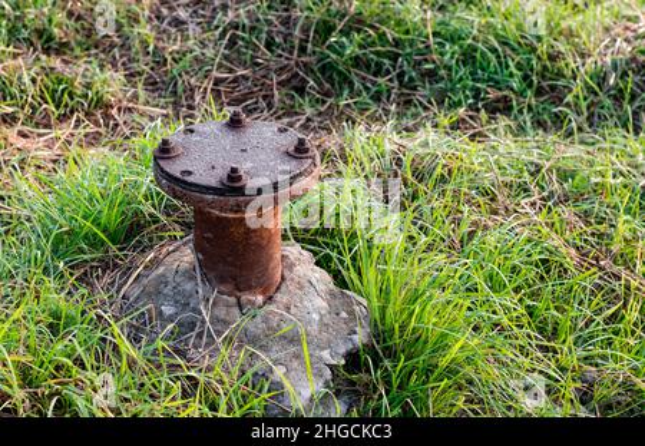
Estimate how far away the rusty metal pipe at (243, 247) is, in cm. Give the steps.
Edges: (243, 214), (243, 294)
Actual span ≈ 23.0 cm
Span in the image = 294 - 214 = 80 px
Focal length ≈ 820 px
Depth = focal length * actual span / span in the image = 820 * 23.0 / 80 = 235.8 cm
